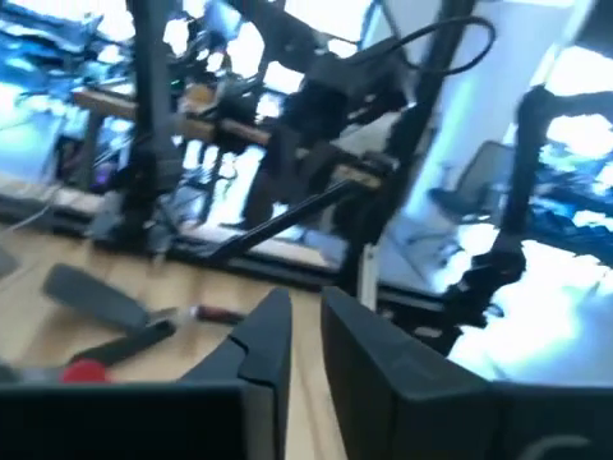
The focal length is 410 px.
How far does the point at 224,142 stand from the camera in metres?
0.424

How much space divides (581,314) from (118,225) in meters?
4.130

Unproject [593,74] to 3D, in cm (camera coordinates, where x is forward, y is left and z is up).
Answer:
(452.4, -294.8, 160.4)

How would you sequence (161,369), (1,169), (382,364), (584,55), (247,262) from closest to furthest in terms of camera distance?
1. (382,364)
2. (161,369)
3. (247,262)
4. (1,169)
5. (584,55)

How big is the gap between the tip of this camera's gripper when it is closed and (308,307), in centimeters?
54.2

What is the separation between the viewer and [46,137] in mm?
3440

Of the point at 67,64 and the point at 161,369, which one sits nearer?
the point at 161,369

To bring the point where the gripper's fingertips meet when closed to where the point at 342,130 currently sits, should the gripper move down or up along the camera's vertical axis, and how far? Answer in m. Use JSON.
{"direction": "up", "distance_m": 0.120}

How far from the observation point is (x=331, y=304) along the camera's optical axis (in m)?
0.093

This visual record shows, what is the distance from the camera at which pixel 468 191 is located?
3.678 metres

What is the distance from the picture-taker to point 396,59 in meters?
0.446

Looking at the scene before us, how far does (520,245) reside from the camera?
2.342 ft

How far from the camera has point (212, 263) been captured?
64.7 centimetres

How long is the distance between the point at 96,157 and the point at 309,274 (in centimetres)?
148.1

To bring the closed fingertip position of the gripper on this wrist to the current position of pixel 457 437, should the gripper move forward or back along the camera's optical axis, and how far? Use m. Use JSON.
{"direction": "back", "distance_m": 0.065}

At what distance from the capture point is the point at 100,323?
1.481ft

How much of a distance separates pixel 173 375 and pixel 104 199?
1.288 ft

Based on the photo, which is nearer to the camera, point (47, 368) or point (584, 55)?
point (47, 368)

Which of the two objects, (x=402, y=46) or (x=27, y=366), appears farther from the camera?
(x=402, y=46)

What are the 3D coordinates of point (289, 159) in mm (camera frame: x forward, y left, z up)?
(393, 17, 67)

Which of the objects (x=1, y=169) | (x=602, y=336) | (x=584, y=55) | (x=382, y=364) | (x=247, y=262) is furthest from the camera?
(x=584, y=55)

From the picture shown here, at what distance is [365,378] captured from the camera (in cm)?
7.1

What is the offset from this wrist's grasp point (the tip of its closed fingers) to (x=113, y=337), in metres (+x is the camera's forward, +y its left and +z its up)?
(0.328, 0.215, -0.099)

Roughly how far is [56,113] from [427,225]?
3.639 m

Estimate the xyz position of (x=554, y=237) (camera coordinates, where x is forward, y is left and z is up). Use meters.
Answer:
(4.347, -2.476, -0.072)

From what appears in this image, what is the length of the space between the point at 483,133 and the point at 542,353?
192.8 centimetres

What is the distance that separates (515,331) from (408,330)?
2607 millimetres
